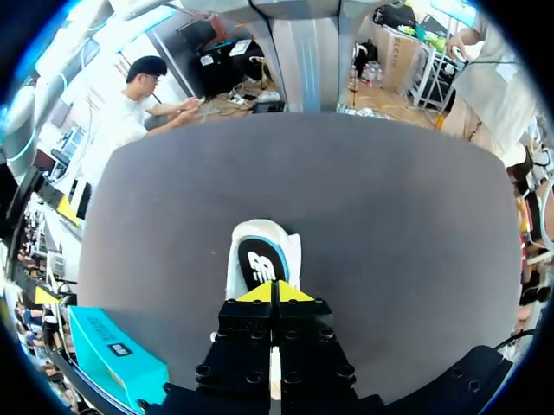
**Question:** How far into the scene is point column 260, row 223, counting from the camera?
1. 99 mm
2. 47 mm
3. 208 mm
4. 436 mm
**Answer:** 3

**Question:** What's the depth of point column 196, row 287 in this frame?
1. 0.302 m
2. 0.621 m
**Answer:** 1

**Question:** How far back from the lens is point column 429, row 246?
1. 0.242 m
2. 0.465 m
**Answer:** 1

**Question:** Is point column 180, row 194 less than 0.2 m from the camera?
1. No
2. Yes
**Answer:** 1

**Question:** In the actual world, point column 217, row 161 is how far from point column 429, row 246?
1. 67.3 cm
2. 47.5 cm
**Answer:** 2

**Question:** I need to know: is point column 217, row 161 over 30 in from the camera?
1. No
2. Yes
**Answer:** 1

